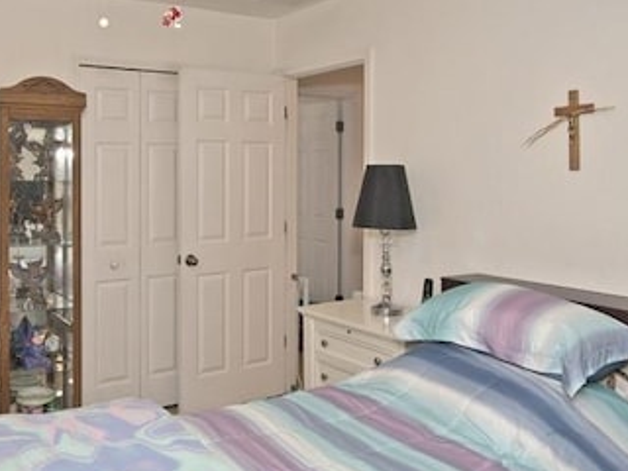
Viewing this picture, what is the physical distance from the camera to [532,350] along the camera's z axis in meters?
2.31

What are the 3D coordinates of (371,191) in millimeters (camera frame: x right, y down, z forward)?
(277, -228, 3412)

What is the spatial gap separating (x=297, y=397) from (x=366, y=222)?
1.22m

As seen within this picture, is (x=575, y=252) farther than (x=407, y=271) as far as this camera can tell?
No

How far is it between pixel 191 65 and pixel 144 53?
1.08 ft

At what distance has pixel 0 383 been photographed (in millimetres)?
3377

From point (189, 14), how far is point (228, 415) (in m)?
2.83

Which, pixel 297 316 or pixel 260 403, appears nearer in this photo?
pixel 260 403

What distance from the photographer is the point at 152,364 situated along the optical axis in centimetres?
412

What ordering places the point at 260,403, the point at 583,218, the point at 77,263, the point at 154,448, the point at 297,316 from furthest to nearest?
the point at 297,316, the point at 77,263, the point at 583,218, the point at 260,403, the point at 154,448

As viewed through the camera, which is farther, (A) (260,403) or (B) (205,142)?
(B) (205,142)

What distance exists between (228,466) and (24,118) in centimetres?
242

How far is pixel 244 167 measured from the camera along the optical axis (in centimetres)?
428

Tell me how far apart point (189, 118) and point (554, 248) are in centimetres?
218

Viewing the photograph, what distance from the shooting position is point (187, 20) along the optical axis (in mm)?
4148

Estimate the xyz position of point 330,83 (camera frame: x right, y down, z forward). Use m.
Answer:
(0.12, -1.26, 5.47)

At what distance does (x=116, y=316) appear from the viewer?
396 cm

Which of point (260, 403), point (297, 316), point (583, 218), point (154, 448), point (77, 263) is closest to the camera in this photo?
point (154, 448)

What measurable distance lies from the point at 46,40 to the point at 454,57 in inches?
88.5

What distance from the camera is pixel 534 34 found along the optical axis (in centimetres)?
299

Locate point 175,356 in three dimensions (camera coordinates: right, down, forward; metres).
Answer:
(-0.90, 0.77, 4.21)

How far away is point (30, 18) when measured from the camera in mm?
3522

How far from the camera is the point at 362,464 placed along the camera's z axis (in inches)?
76.1
